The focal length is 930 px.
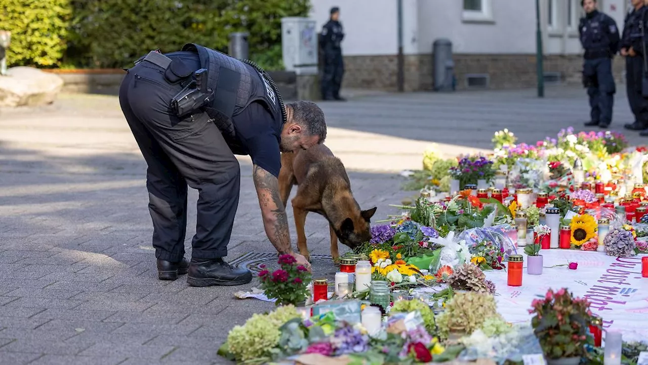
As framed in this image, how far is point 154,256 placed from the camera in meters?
6.52

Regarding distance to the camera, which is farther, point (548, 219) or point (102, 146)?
point (102, 146)

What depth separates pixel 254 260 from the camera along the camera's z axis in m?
6.43

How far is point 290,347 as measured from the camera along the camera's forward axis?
4.06 m

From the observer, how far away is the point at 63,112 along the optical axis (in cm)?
1792

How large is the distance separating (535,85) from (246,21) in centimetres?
1116

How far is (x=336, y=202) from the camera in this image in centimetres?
646

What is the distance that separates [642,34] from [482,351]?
12.0 metres

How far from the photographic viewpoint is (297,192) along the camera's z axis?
266 inches

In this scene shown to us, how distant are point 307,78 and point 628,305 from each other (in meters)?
17.2

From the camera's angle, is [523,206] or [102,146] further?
[102,146]

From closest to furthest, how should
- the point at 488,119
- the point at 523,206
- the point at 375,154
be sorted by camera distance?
the point at 523,206
the point at 375,154
the point at 488,119

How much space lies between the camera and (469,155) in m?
9.38

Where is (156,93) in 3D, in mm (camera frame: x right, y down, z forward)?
(-963, -511, 5324)

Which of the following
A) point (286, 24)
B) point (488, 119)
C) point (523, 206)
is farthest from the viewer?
point (286, 24)

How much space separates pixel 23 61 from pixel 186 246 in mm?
16972

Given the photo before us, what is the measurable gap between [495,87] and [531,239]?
22521mm

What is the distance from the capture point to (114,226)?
764 centimetres

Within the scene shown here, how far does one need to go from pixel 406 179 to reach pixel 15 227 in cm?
443

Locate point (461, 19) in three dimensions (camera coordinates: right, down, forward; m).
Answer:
(3.98, -4.73, 26.80)

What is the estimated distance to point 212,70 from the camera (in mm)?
5359

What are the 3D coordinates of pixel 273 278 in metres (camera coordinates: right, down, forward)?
(-0.26, 0.49, 4.73)

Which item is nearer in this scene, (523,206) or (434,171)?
(523,206)
